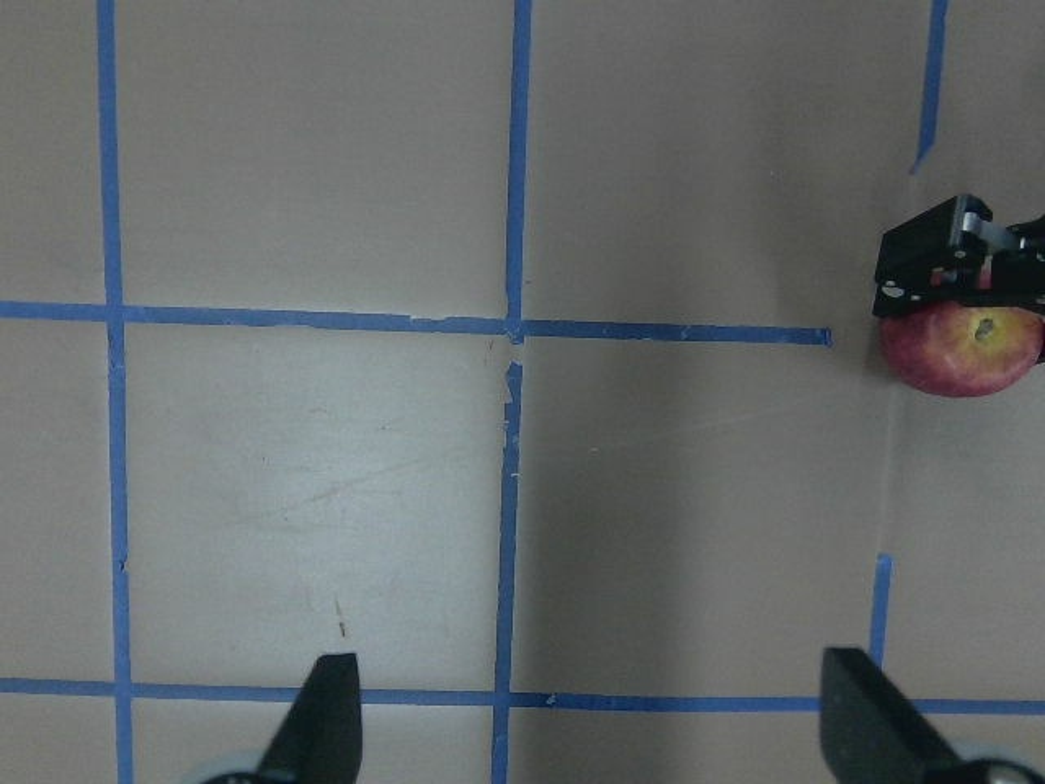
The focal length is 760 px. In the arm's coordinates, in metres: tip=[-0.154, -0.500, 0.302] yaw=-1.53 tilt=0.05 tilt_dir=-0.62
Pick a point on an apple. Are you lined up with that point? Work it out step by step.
Apple: pixel (952, 350)
Going straight down, the gripper lands at: (535, 451)
Gap right in the image ≈ 0.222 m
Gap up in the image ≈ 0.060 m
Image right, in the arm's axes = (cos(yaw), sin(yaw)) = (cos(-1.53), sin(-1.53)) = (0.041, -0.999)
Image up, in the arm's axes = (-sin(yaw), cos(yaw)) = (0.999, 0.041)
Move = gap right × image right + gap up × image up = 0.222 × (0.041, -0.999) + 0.060 × (0.999, 0.041) = (0.069, -0.219) m
New position = tip + move = (-0.154, -0.500) + (0.069, -0.219) = (-0.085, -0.719) m
Length of the move = √(0.069² + (-0.219)²) = 0.230 m
Lined up (within 0.02 m)? 0.230 ≥ 0.02, so no
